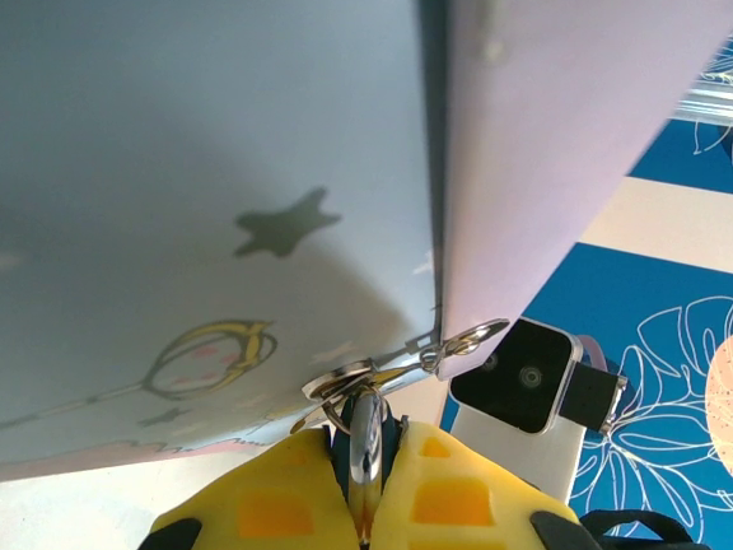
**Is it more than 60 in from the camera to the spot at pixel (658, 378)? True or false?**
false

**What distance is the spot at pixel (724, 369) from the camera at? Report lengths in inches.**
25.9

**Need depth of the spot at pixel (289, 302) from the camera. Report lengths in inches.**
2.2

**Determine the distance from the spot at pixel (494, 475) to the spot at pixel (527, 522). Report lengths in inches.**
0.4

